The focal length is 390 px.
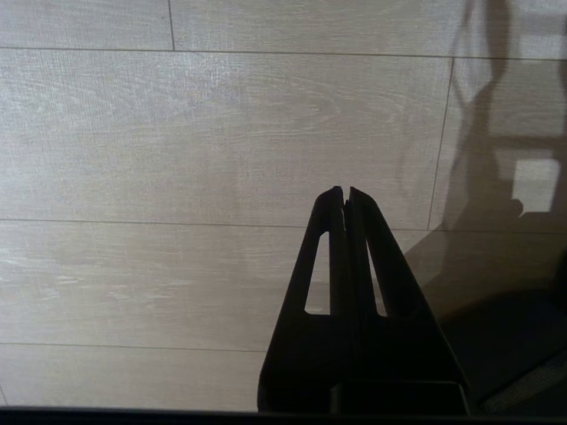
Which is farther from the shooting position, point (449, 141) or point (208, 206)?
point (208, 206)

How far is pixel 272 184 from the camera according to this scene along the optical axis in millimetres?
447

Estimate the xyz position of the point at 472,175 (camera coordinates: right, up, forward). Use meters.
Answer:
(0.217, 0.043, 0.423)

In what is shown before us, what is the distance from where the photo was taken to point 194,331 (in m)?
0.54

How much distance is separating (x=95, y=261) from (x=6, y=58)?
245 mm

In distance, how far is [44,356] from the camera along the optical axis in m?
0.58

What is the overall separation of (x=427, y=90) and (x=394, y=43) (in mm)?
59

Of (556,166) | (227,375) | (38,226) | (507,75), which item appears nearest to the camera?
(507,75)

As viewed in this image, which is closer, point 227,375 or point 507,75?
point 507,75

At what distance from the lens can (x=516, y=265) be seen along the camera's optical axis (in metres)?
0.46

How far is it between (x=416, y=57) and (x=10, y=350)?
0.67m

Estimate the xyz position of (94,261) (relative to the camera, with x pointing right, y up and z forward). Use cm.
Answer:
(-24.2, -6.3, 50.9)

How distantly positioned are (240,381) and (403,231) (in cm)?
32.8

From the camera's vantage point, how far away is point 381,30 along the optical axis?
14.77 inches

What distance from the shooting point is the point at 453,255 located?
1.522 feet

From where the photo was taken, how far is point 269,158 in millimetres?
436

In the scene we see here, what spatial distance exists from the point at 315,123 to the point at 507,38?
209 mm

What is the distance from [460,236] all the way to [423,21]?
0.25 meters

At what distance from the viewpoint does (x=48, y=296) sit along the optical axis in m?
0.54

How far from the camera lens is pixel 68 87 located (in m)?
0.43

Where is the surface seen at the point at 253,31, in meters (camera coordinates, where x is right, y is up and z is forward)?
(-0.029, 0.181, 0.387)

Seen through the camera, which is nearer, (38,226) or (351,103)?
(351,103)

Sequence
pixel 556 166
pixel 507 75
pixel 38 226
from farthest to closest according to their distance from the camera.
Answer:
1. pixel 38 226
2. pixel 556 166
3. pixel 507 75
